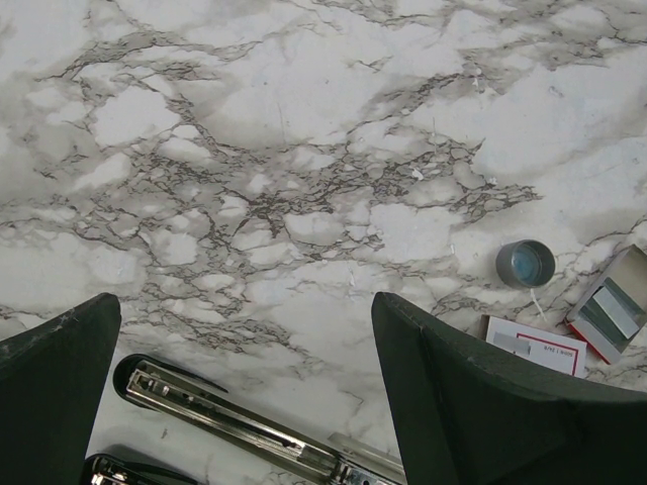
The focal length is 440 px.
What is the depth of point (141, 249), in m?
0.288
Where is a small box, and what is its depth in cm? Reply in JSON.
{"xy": [623, 298], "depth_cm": 29.6}
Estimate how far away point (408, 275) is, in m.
0.297
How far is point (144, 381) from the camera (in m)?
0.250
